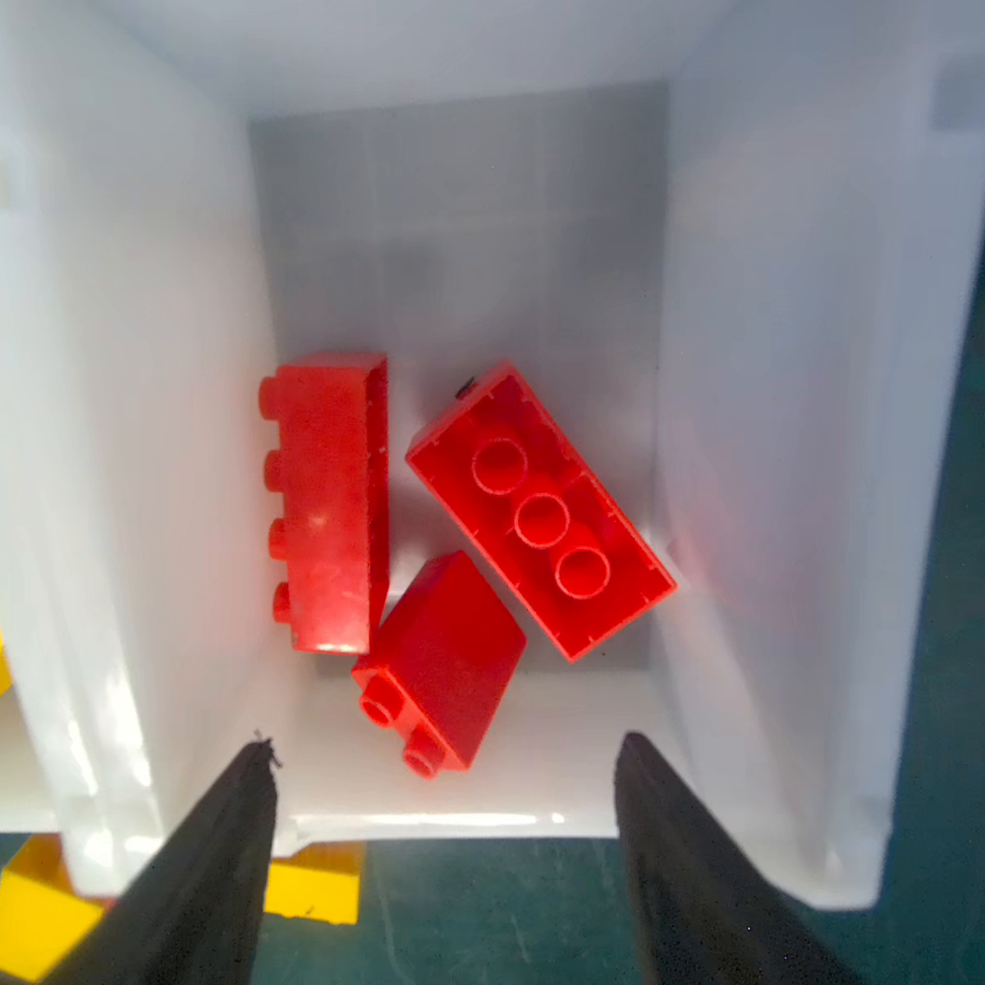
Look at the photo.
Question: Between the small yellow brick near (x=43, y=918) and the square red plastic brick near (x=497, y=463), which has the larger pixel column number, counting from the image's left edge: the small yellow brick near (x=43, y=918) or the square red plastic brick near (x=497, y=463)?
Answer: the square red plastic brick

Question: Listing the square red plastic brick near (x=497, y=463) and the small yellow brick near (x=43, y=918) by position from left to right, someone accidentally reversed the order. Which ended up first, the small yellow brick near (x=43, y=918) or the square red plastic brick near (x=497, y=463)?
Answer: the square red plastic brick

